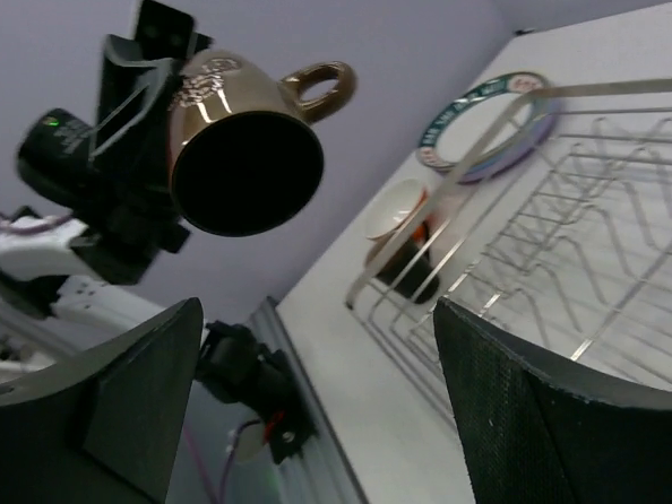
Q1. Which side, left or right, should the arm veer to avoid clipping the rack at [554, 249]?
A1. left

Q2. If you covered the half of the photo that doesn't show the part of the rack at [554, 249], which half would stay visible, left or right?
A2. right

